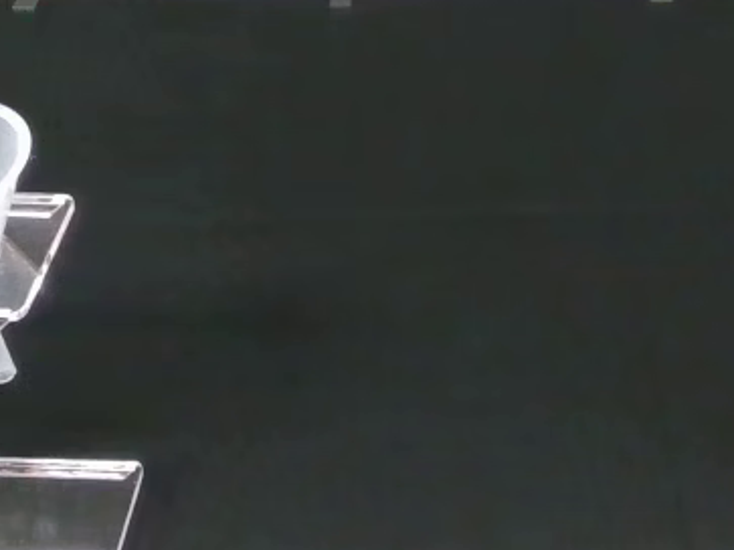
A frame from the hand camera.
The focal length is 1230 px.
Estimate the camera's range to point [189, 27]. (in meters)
Roughly 0.995 m.

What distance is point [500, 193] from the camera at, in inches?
It's about 32.2 in away.

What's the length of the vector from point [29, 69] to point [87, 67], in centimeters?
Straight line: 4.3 cm.

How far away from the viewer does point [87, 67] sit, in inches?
It's 37.5 in away.

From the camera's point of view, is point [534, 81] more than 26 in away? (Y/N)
Y.

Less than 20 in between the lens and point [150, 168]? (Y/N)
N.

